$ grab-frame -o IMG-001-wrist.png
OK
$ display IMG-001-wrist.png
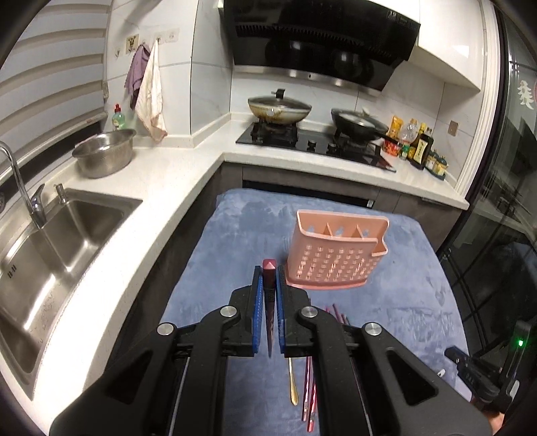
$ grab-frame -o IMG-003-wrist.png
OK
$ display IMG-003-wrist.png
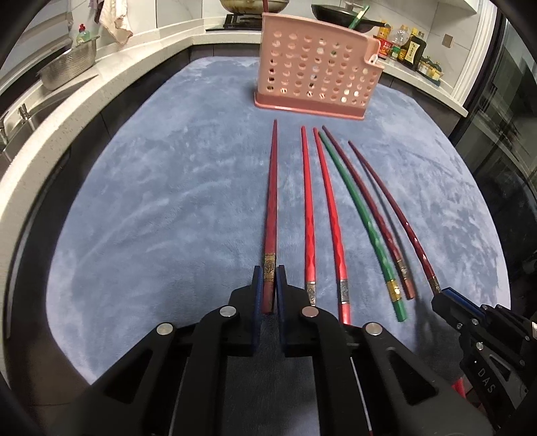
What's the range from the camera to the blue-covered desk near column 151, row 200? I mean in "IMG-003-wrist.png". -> 17.7 cm
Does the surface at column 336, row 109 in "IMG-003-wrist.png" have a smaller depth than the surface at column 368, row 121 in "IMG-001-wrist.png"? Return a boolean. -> true
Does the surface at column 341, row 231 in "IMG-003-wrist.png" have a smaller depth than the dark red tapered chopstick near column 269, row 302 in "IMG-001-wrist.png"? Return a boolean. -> false
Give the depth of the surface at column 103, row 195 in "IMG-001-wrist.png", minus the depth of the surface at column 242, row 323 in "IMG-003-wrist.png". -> 40.0 cm
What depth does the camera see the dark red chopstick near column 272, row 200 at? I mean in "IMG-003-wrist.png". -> 18.6 cm
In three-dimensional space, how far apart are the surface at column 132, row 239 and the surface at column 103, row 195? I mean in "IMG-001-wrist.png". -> 26.3 cm
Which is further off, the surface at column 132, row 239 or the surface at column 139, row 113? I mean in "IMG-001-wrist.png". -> the surface at column 139, row 113
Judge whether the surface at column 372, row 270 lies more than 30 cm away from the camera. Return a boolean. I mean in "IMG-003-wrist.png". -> false
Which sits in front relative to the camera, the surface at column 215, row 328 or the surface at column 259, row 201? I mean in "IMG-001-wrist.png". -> the surface at column 215, row 328
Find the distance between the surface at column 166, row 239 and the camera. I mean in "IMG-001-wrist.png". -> 41.9 cm
